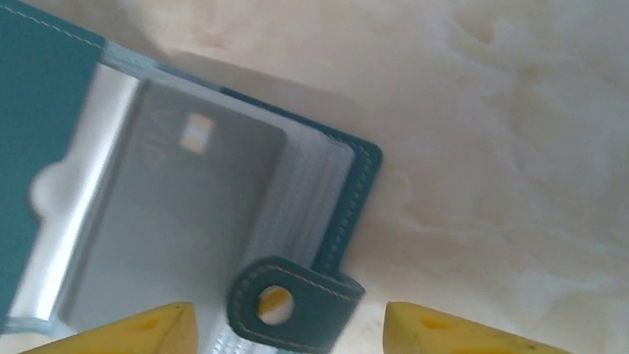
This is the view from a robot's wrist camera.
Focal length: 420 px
Which way in the image would the snap strap seen at (293, 304) need to slide to cover the grey credit card seen at (193, 213), right or left?
Answer:
left
If the snap strap seen at (293, 304) were nudged slightly rightward in the image, would it get farther sideways from the grey credit card seen at (193, 213)?
Answer:
yes
If pixel rows were numbered from the bottom of the photo upward, which of the grey credit card seen at (193, 213) or the snap strap seen at (293, 304) would sit on a higher-numbered row?
Answer:
the grey credit card
Measuring distance in pixels from the image's bottom edge, which of the grey credit card seen at (193, 213) or the snap strap seen at (293, 304) is farther?
Answer:
the grey credit card
